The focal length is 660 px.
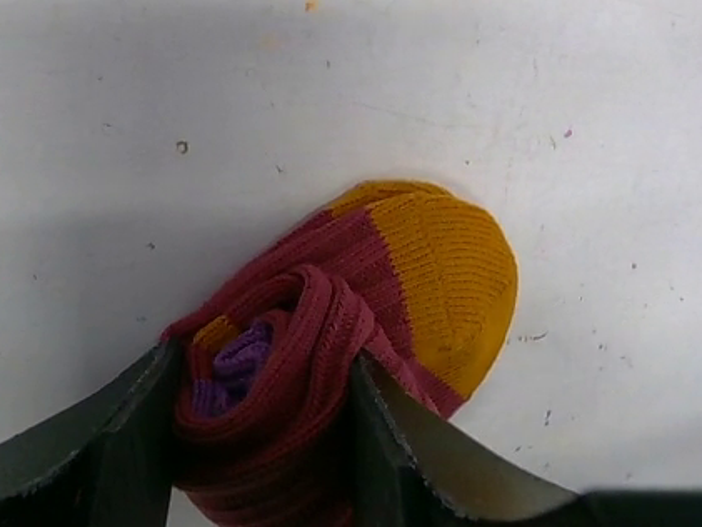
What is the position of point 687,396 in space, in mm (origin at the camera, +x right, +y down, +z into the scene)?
(146, 58, 296)

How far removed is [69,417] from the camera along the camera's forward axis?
0.09 m

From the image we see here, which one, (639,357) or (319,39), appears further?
(639,357)

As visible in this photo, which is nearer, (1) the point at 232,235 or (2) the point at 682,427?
(1) the point at 232,235

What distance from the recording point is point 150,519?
0.362 feet

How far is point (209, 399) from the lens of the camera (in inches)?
5.31

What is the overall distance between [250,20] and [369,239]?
0.06m

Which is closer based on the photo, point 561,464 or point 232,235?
point 232,235

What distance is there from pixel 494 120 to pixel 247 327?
92 mm

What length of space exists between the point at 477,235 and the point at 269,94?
0.07 m

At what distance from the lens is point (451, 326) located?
6.80 inches

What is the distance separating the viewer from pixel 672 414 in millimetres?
294

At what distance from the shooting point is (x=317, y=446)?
13.2 centimetres

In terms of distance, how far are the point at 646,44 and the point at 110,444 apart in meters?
0.20

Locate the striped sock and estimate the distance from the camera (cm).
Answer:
[325, 361], 13.4 cm

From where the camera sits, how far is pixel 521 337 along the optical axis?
0.22 m

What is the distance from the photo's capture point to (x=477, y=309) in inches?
6.98

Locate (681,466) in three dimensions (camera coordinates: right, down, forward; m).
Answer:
(0.152, 0.094, 0.313)
